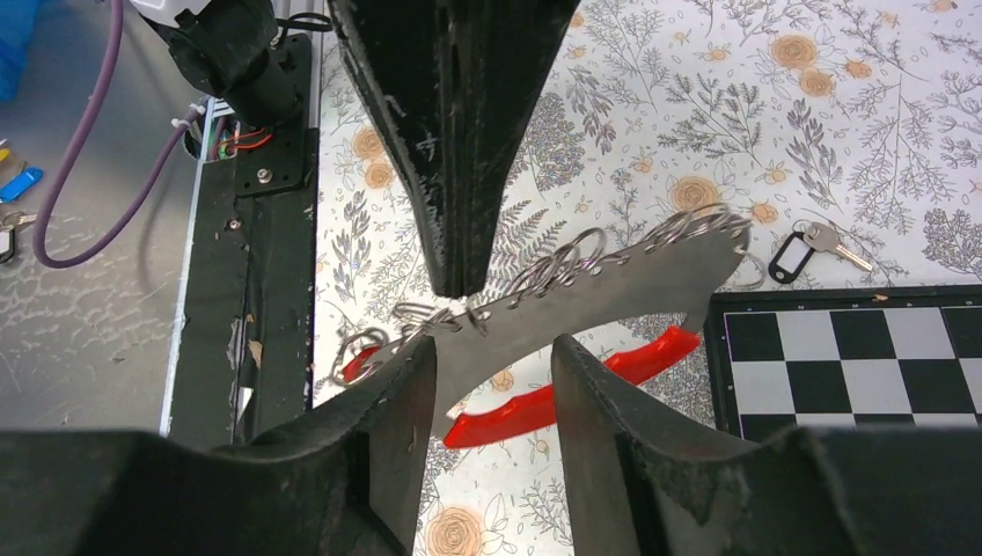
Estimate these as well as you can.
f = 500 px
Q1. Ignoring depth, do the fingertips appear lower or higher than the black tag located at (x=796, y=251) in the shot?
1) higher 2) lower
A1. 2)

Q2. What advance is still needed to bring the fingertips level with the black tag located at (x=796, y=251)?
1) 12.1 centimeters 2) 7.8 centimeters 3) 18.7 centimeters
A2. 3)

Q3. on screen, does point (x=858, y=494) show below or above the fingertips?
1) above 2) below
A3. 2)

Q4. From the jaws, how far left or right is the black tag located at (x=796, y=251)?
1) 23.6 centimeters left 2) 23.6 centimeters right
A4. 2)

